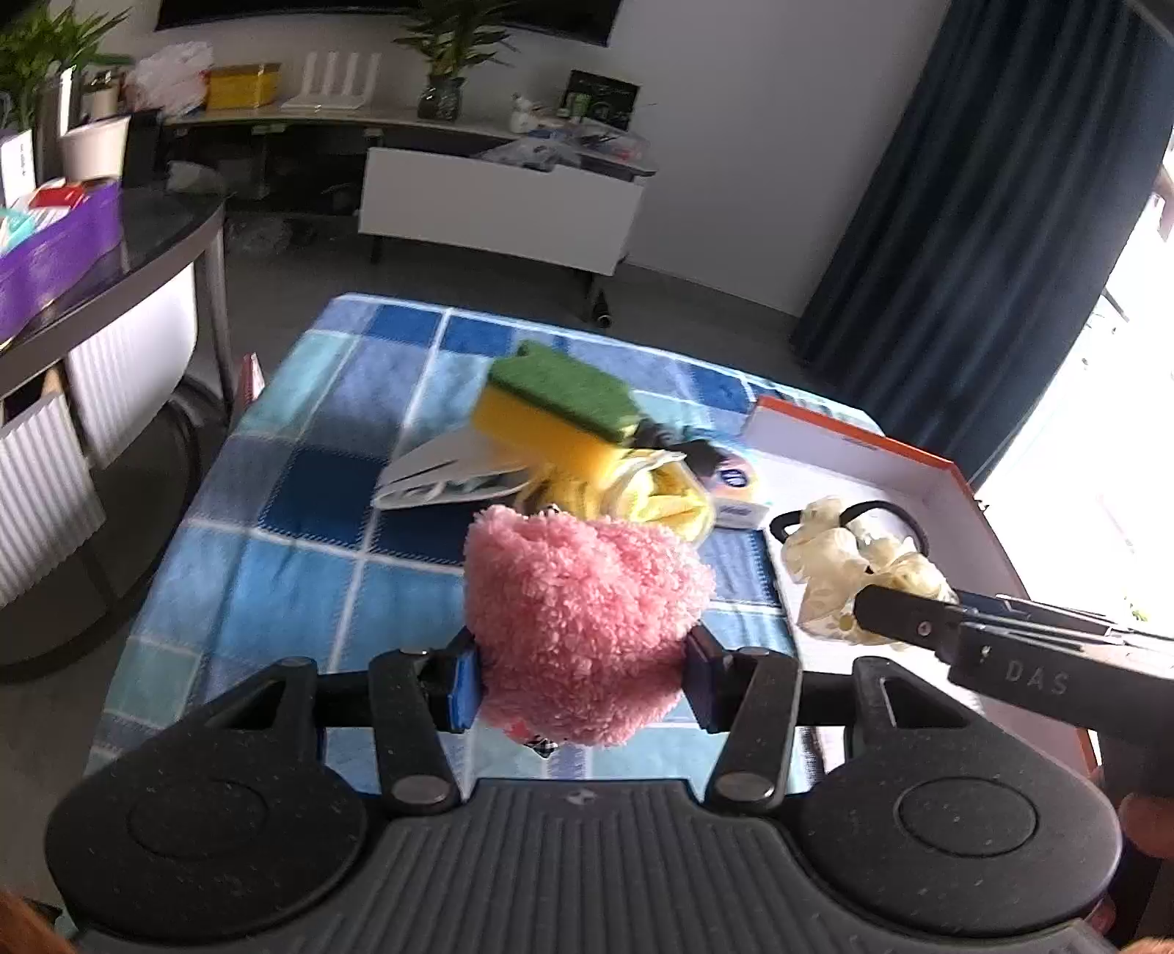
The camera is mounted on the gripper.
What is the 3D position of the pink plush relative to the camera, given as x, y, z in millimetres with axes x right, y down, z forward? -1, 23, 113
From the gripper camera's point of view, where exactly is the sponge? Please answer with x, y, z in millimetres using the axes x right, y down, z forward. -8, -36, 221
